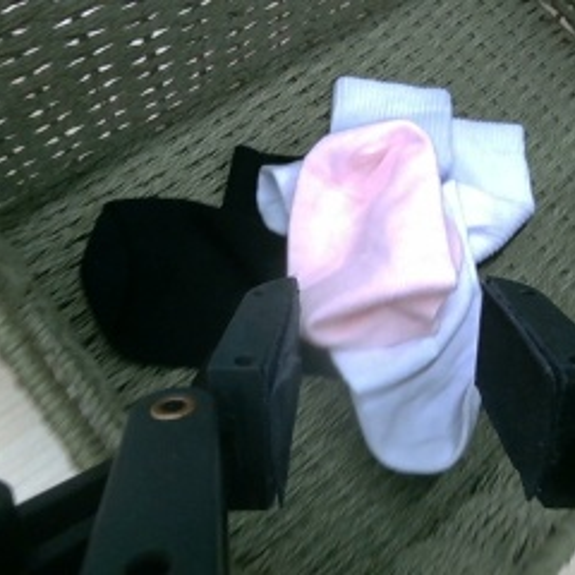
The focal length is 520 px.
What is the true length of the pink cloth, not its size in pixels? 4.0 inches
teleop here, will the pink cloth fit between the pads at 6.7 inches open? yes
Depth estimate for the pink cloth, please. 8.6 inches
